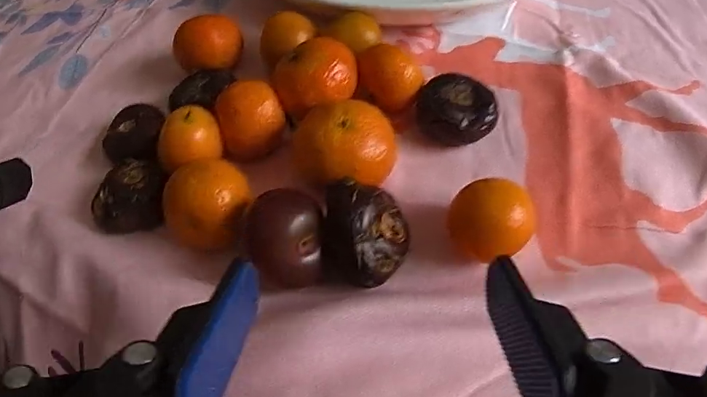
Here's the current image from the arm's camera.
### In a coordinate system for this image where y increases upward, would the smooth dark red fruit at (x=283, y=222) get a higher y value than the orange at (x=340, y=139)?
No

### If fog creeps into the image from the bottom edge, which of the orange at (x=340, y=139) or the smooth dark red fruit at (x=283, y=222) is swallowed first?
The smooth dark red fruit

